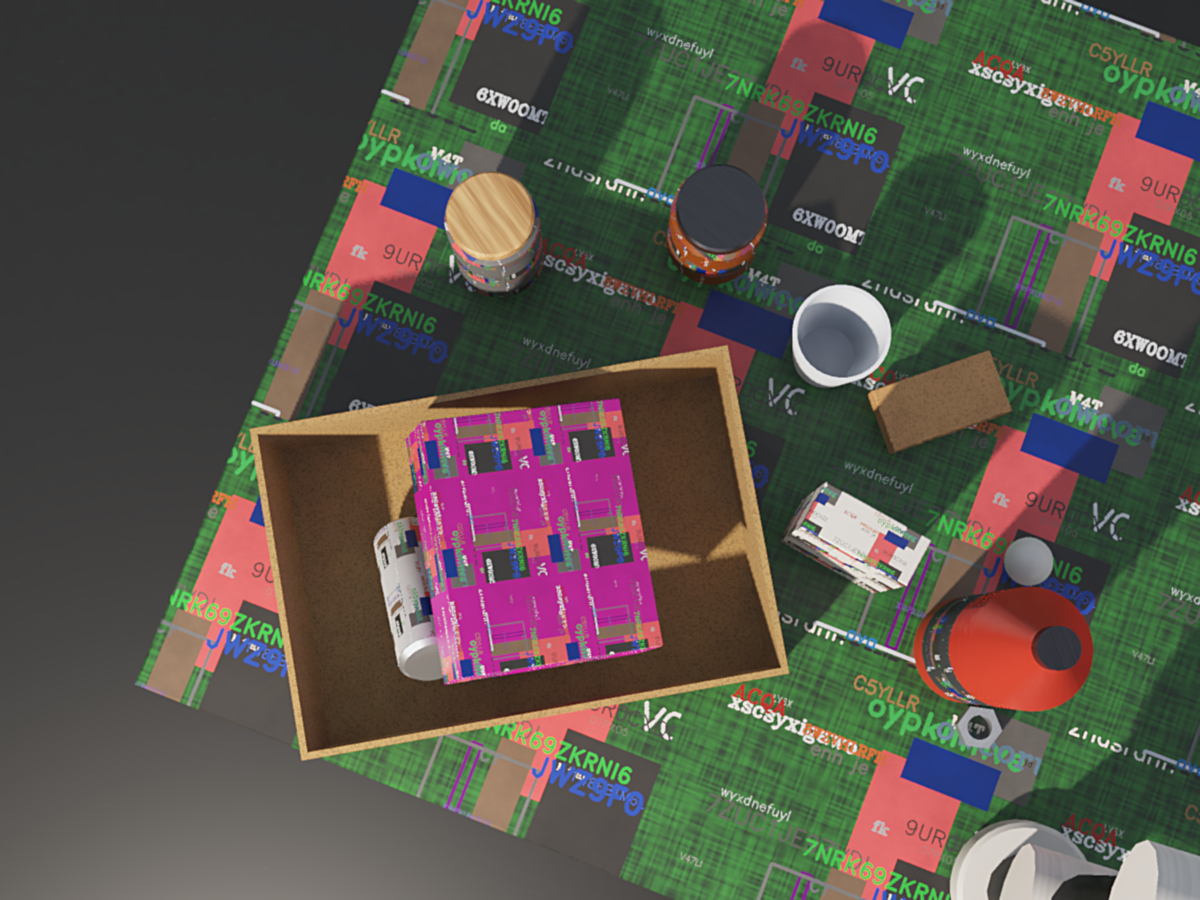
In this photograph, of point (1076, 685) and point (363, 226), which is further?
point (363, 226)

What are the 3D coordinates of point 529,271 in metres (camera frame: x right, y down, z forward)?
(-0.058, -0.147, 1.498)

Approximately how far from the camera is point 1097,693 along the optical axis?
1517mm

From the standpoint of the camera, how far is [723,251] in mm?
1439

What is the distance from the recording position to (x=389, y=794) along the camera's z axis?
220.9 centimetres

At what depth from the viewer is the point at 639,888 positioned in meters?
2.20

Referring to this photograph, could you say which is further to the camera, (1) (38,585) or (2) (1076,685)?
(1) (38,585)

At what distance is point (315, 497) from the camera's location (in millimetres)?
1533

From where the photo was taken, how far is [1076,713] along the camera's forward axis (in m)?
1.51

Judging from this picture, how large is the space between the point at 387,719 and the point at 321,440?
9.40 inches

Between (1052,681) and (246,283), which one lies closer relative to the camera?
(1052,681)

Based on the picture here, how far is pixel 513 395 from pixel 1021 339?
442 mm

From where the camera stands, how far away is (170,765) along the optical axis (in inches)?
87.13

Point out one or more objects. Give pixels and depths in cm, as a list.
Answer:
- box (855,540): 136.5 cm
- bottle (1005,649): 125.7 cm

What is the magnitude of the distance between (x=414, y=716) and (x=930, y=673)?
42.6 centimetres

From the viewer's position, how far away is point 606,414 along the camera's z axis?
140.3 centimetres

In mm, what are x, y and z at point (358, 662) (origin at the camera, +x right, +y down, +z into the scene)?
(-202, 177, 1517)

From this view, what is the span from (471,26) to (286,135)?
2.542ft
